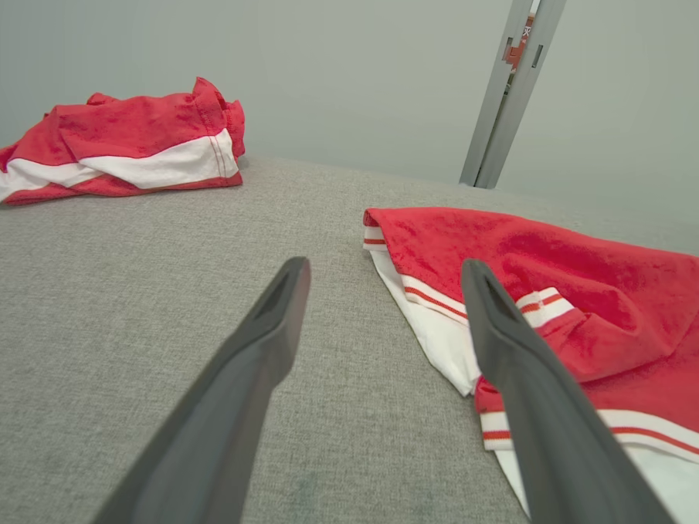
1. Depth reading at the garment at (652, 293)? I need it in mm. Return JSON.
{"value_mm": 223}
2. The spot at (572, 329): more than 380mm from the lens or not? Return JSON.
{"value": false}
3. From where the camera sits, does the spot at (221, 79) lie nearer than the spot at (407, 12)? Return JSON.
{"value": false}
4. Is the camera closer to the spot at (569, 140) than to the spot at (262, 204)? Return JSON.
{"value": false}
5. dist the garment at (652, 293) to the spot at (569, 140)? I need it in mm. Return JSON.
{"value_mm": 541}
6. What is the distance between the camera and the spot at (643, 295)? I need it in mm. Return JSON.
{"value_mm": 225}
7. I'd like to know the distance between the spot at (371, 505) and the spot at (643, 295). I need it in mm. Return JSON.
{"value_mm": 206}
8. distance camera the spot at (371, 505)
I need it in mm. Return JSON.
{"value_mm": 156}
